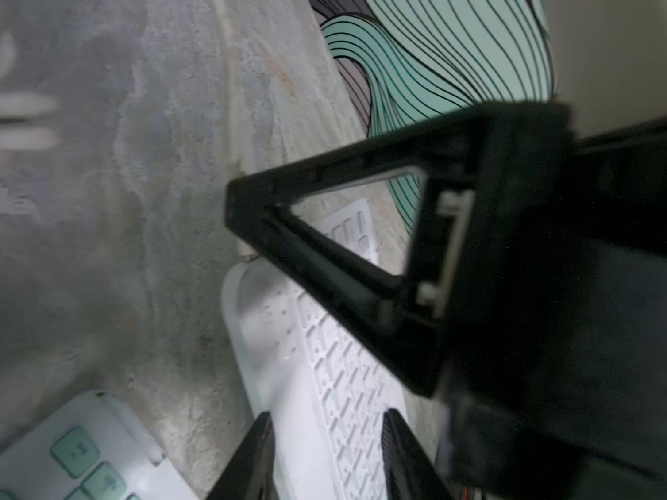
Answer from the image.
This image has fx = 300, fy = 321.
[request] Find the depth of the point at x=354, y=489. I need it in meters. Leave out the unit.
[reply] 0.206
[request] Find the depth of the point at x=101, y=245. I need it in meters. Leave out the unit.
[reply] 0.135
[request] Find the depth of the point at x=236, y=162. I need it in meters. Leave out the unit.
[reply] 0.216
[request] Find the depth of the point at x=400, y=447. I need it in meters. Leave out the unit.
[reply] 0.075
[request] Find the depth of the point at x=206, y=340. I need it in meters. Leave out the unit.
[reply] 0.160
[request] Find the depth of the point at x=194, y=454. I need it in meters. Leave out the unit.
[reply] 0.138
